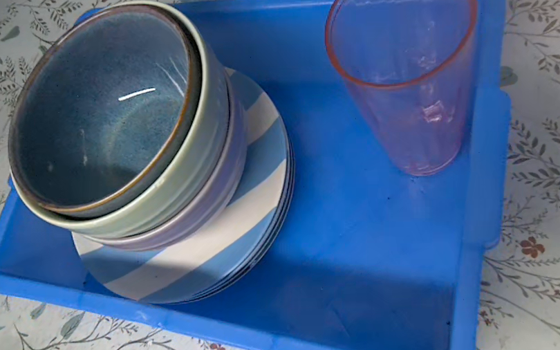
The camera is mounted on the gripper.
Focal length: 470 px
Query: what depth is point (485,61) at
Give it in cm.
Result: 28.4
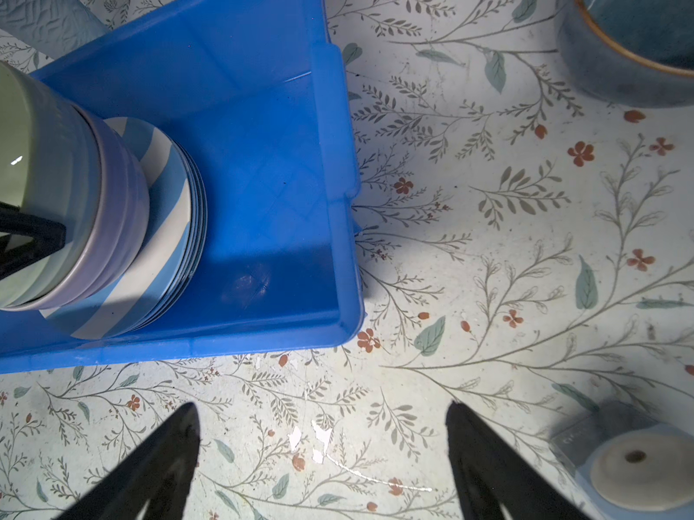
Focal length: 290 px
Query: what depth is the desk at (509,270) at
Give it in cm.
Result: 23.1
